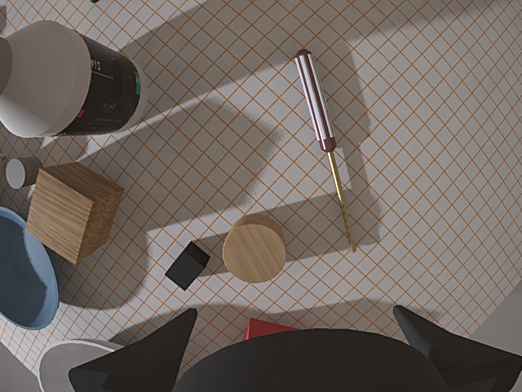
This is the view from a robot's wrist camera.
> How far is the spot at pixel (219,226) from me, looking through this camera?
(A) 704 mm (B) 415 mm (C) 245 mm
(C) 245 mm
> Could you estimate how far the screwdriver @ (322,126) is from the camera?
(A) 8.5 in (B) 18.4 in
(A) 8.5 in
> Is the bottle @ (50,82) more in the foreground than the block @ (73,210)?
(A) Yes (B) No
(A) Yes
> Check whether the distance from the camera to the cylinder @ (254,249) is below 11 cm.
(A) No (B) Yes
(A) No
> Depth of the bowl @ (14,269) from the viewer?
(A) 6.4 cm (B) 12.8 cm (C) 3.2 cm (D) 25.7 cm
(D) 25.7 cm
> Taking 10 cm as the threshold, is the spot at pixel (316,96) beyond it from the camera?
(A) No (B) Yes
(B) Yes
